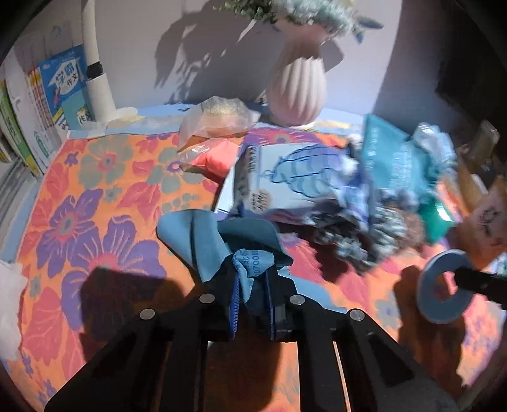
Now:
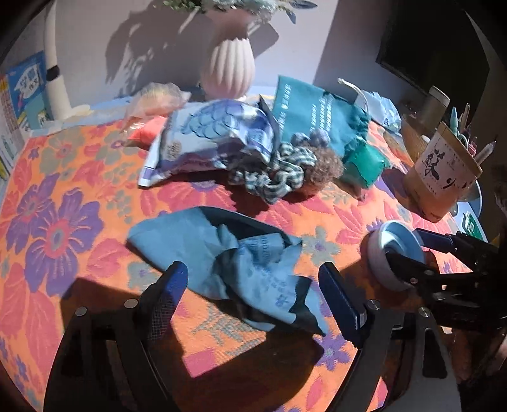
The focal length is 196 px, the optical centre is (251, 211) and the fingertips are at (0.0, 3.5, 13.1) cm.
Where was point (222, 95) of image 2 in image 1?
[292, 120]
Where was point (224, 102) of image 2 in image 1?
[319, 149]
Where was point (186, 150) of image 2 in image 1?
[277, 206]
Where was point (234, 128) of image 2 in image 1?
[335, 188]
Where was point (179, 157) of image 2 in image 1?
[267, 210]
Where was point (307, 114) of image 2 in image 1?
[390, 163]
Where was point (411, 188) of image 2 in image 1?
[464, 242]
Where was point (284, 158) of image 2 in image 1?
[379, 226]
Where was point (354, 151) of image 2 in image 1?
[425, 206]
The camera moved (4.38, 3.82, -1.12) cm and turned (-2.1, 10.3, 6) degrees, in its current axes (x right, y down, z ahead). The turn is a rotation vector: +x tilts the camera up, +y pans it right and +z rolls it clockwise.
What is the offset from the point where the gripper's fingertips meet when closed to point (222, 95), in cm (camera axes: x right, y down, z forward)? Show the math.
In image 1: (292, 120)
Lens distortion: too large to triangulate
Estimated depth ≈ 27.1 cm
Right of the camera ≈ -4.7 cm
Down from the camera ≈ -18.5 cm
From the fingertips = (right, down, depth) − fingertips = (-4.7, -18.5, 27.1) − (0.0, 3.5, 13.1) = (-4.7, -22.0, 14.0) cm
Between the fingers? no
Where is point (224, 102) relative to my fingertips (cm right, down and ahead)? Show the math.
In image 1: (319, 149)
Lens distortion: too large to triangulate
Estimated depth ≈ 14.4 cm
Right of the camera ≈ -2.3 cm
Down from the camera ≈ -9.1 cm
From the fingertips = (right, down, depth) − fingertips = (-2.3, -9.1, 14.4) − (0.0, 3.5, 13.1) = (-2.3, -12.6, 1.3) cm
Between the fingers? no
